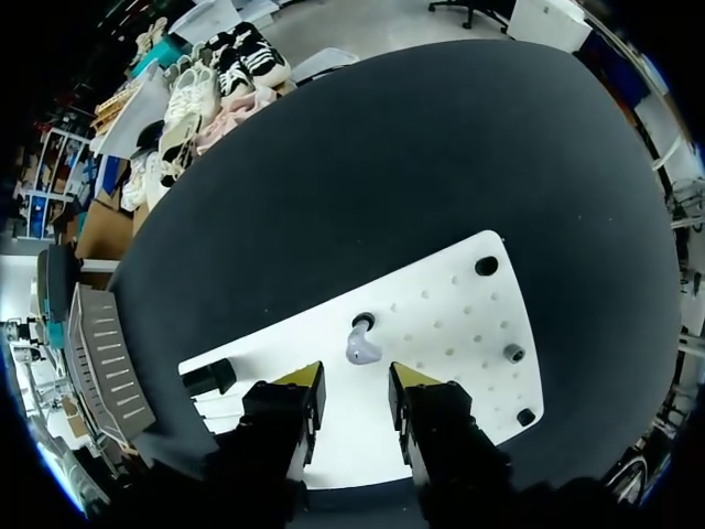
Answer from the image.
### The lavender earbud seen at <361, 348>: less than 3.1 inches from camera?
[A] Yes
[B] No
B

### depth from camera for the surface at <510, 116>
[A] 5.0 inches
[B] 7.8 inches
A

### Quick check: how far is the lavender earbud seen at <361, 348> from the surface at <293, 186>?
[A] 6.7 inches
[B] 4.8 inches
B

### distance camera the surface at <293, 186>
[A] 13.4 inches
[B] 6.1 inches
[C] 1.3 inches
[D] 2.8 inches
B

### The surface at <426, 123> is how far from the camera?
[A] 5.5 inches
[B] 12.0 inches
A

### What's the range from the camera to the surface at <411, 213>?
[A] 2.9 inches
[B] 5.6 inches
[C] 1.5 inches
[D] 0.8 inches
B

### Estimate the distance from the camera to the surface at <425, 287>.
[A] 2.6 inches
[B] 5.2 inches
B

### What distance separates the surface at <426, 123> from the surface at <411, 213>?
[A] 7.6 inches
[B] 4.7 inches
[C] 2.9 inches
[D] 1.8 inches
C

